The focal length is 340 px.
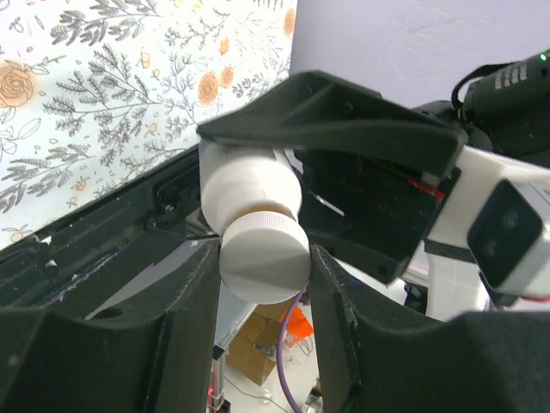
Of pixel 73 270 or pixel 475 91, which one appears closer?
pixel 475 91

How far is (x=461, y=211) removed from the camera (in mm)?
177

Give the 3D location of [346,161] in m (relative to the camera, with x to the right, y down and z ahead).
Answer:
(0.047, -0.029, 0.202)

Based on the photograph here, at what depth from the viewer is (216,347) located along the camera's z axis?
77.8cm

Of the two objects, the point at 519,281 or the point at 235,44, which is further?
the point at 235,44

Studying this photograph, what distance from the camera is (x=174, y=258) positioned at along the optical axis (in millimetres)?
485

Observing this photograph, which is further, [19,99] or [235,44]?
[235,44]

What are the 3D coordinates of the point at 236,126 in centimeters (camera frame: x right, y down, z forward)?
(-1.5, -4.0, 16.4)

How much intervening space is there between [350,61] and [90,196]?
18.64 inches

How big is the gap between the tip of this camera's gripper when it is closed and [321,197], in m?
0.092

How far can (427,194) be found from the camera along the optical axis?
0.573ft

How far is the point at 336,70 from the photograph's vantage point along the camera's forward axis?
1.960 feet

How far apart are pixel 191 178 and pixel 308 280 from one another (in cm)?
32.6

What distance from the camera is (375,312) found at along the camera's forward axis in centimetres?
7.3

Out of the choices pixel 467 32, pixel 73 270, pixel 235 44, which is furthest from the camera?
pixel 467 32

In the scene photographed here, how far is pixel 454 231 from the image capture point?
0.601 ft

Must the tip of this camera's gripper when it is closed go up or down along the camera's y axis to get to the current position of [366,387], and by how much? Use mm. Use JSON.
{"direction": "down", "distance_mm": 18}

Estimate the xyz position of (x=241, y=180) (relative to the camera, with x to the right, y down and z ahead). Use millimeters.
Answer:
(-12, -13, 149)

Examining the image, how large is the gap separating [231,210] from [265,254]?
24 mm

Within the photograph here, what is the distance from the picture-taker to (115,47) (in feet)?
0.923

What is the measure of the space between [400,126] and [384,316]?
10.9cm

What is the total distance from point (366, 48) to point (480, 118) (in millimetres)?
408

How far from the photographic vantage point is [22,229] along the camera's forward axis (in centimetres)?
26.6

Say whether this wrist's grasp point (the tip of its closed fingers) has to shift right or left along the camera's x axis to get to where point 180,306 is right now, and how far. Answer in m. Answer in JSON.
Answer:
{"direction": "left", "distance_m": 0.020}

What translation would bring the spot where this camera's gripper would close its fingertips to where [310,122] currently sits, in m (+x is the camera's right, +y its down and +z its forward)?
(0.023, -0.063, 0.025)

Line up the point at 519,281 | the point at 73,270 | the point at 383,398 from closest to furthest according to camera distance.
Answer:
the point at 383,398
the point at 519,281
the point at 73,270

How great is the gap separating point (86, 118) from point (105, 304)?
0.214 meters
